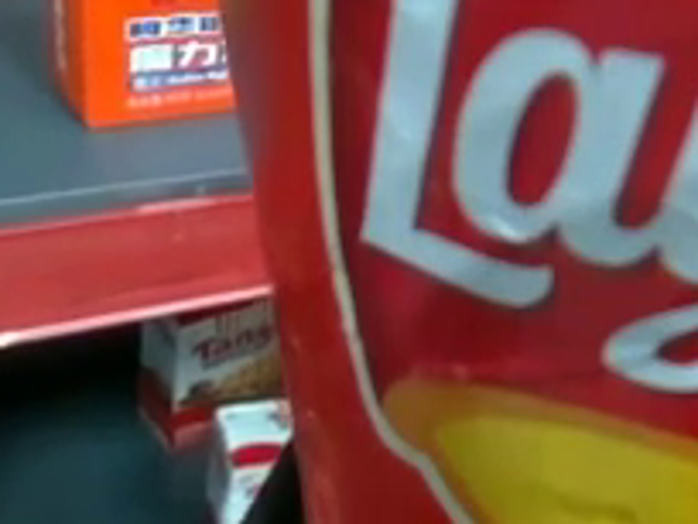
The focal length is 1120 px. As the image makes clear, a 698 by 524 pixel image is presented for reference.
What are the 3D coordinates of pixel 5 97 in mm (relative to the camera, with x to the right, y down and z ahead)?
(-118, -56, 436)

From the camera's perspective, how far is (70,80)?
0.431 meters

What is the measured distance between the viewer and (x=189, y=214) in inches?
16.47

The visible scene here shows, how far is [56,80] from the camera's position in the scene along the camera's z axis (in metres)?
0.443

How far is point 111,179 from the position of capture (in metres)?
0.415

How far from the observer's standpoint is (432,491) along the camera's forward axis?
60 mm

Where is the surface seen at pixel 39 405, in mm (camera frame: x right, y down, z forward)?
(-207, 100, 820)

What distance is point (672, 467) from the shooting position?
0.052 meters

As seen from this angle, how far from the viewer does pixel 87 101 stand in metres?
0.426

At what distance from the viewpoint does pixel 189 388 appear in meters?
0.780

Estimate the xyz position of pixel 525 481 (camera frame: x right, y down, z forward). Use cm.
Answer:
(0.9, 1.1, 5.6)

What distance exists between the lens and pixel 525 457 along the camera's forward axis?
56mm

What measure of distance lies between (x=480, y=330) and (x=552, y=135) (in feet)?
0.035
